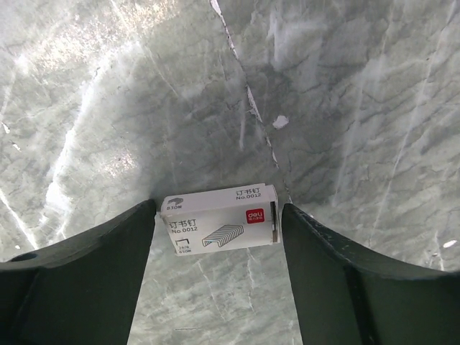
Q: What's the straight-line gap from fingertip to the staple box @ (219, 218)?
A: About 0.5 inches.
